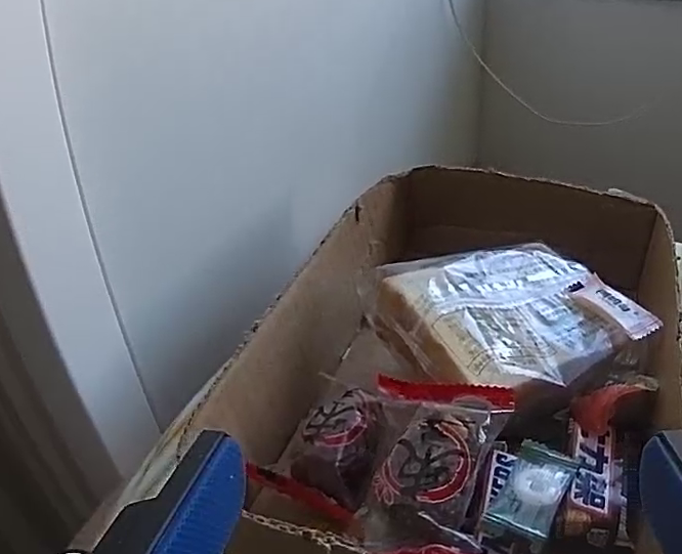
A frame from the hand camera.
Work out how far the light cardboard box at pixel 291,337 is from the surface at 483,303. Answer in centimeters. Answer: 8.9 cm
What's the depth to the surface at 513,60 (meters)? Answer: 0.729 m
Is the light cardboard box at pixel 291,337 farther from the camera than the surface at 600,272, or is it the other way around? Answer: the surface at 600,272
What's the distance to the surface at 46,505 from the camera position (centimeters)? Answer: 38.8 cm
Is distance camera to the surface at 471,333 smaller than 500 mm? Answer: yes
